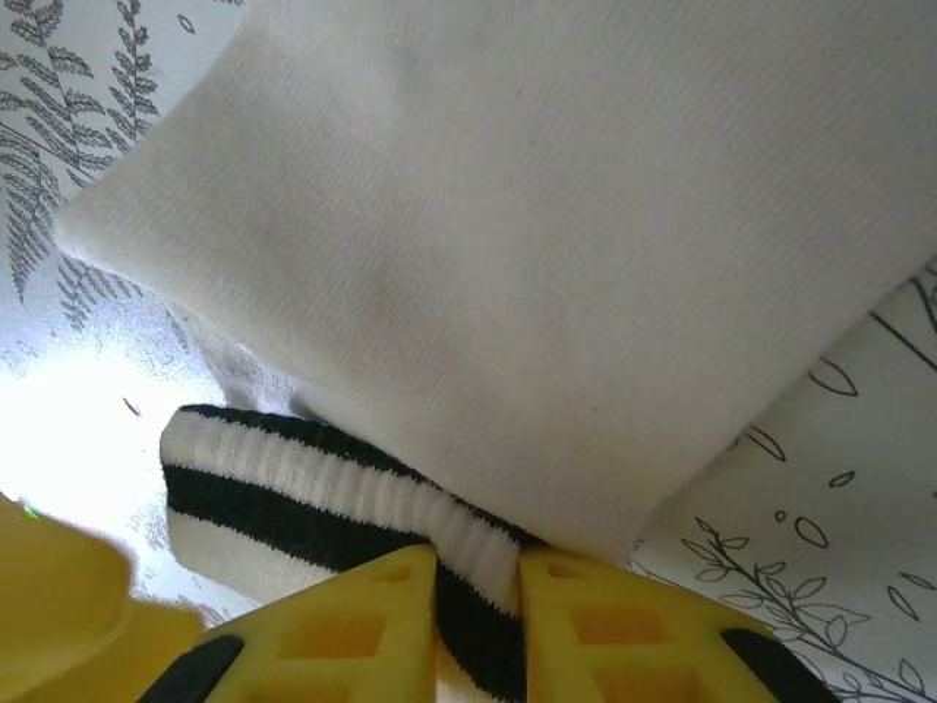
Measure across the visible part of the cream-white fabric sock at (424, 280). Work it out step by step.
Physical span ≈ 10.0 cm
Edges: (135, 280), (901, 280)
Apparent span = 901 - 135 = 766 px
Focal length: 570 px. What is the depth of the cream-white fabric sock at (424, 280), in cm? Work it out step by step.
Distance from the camera = focal length × physical span / apparent span = 570 × 10.0 / 766 = 7.4 cm
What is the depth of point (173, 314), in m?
0.121
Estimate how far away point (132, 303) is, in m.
0.129
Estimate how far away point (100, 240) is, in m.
0.084
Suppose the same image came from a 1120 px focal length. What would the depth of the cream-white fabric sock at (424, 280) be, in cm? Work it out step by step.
Distance from the camera = focal length × physical span / apparent span = 1120 × 10.0 / 766 = 14.6 cm
